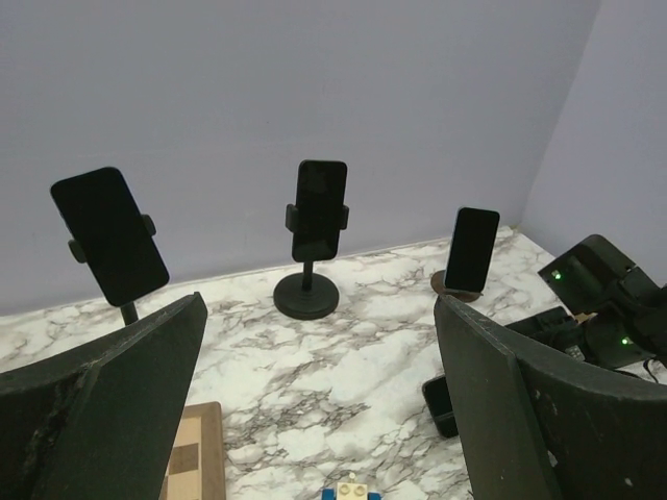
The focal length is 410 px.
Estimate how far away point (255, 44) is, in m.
0.57
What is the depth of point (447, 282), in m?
0.71
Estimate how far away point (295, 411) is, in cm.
52.4
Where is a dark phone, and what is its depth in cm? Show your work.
Pixel: (475, 229)
Edges: (463, 290), (480, 210)
Size in pixels = √((480 - 463)² + (290 - 210)²) = 82 px
True size ≈ 14.4 cm
Distance from the camera = focal length · true size / size in pixels = 410 · 14.4 / 82 = 72.0 cm
